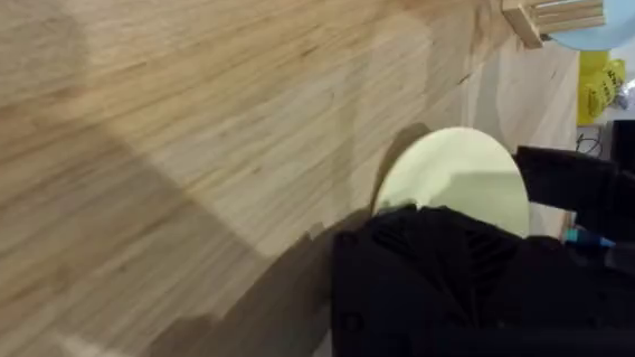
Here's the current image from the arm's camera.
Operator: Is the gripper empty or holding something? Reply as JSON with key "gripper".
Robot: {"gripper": "holding something"}
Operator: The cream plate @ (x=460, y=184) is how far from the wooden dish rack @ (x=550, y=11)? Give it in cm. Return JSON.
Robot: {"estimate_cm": 26.7}
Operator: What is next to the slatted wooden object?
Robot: A pale blue, rounded plate-like object is next to the slatted wooden object.
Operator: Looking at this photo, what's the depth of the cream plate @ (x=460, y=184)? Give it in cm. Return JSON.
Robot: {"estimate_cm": 20.9}
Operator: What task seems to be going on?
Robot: The gripper seems to be picking up or moving a cream plate, perhaps to put it in the wooden rack.
